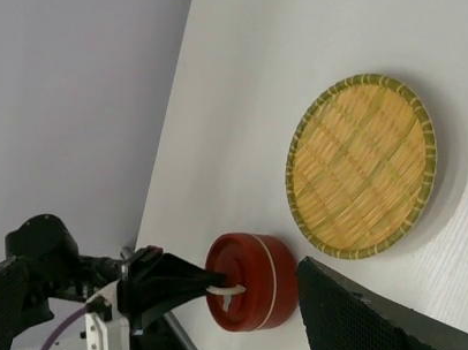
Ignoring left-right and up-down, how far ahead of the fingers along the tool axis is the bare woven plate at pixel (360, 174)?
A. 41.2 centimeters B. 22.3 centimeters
B
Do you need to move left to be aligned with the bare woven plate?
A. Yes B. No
B
